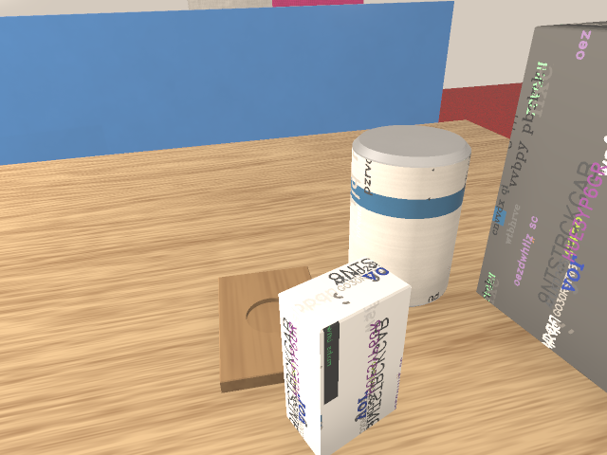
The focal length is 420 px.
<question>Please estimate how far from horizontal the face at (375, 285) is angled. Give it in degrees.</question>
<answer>~0 deg</answer>
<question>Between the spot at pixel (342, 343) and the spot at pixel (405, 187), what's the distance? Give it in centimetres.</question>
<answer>~11 centimetres</answer>
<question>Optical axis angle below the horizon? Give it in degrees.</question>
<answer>~29 deg</answer>
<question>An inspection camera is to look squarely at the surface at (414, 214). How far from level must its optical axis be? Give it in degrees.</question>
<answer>~0 deg</answer>
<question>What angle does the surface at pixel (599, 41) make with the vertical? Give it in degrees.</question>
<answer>~0 deg</answer>
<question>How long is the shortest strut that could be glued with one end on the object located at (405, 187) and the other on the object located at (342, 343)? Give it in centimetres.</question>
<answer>~6 centimetres</answer>
